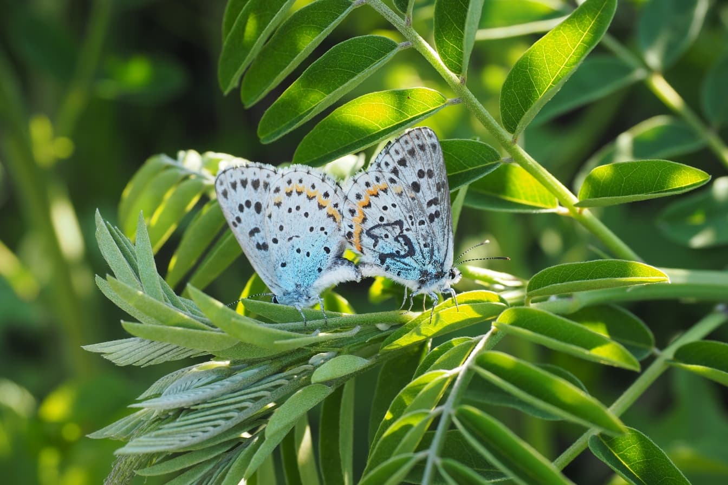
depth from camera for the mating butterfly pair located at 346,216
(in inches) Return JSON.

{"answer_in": 6.0}

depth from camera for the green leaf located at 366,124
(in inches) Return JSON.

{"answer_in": 5.2}

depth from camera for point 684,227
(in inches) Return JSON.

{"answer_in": 6.7}

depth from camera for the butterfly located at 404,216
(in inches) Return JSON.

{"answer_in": 5.9}

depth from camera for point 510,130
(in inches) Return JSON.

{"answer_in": 5.2}

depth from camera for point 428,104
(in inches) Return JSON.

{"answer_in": 5.2}

